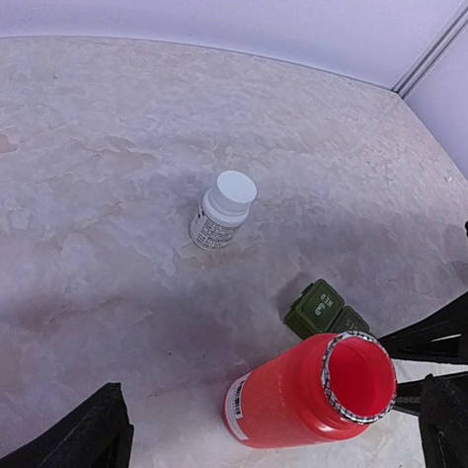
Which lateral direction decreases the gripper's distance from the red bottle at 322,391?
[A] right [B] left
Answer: [A] right
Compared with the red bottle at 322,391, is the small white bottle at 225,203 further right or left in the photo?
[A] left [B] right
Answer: [A] left
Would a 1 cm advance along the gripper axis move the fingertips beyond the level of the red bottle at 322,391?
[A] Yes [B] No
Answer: [B] No
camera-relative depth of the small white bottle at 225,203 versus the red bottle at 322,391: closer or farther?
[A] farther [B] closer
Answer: [A] farther
